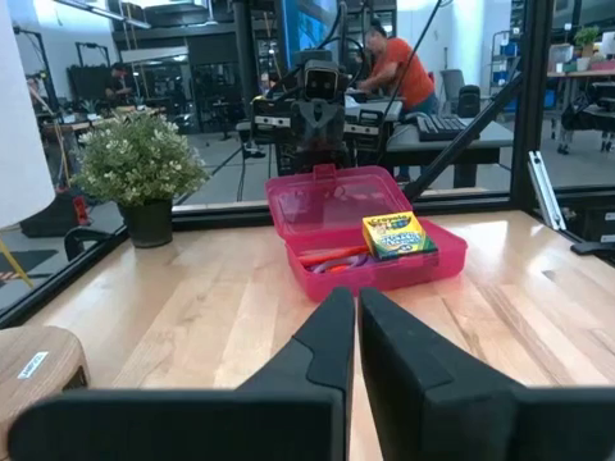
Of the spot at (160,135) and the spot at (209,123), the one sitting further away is the spot at (209,123).
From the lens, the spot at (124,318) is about 48.4 cm away.
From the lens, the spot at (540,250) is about 57.3 cm away.
